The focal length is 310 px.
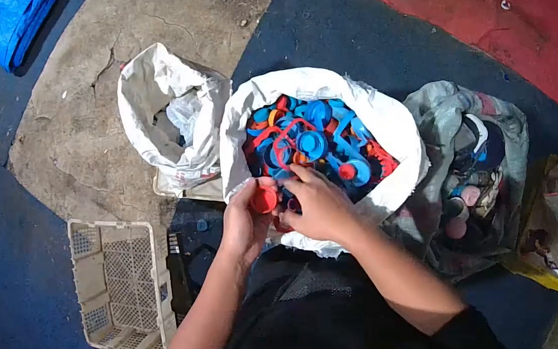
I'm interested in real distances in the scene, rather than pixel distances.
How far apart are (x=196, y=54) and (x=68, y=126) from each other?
33.97 inches

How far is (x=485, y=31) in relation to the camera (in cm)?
143.8

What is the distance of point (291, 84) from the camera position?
57.4 cm

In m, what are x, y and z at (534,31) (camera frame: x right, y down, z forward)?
(1.803, -1.013, 1.470)

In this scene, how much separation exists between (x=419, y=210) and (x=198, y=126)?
56.7 centimetres

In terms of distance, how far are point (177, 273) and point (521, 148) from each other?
3.979ft

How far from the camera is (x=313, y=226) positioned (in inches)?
17.84

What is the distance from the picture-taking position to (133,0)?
1470 millimetres

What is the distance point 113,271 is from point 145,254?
169mm

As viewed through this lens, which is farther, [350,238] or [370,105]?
[370,105]

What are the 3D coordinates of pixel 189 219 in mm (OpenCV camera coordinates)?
(-440, 221, 1478)

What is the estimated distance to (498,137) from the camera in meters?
0.776

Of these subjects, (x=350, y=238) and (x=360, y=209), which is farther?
(x=360, y=209)

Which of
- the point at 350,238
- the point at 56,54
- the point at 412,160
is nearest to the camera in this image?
the point at 350,238

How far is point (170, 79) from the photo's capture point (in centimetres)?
77.1

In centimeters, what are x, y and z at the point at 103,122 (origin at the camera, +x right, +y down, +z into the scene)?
(-96.8, -27.3, 149.6)

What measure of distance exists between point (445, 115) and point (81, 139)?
171.3cm

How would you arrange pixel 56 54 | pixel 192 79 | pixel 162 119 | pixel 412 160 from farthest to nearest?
pixel 56 54
pixel 162 119
pixel 192 79
pixel 412 160

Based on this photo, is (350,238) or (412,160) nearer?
(350,238)

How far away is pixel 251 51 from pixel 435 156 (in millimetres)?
1107

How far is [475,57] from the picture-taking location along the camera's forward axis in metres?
1.416

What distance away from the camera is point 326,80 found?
56.1 cm

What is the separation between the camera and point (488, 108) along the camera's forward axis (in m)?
0.715
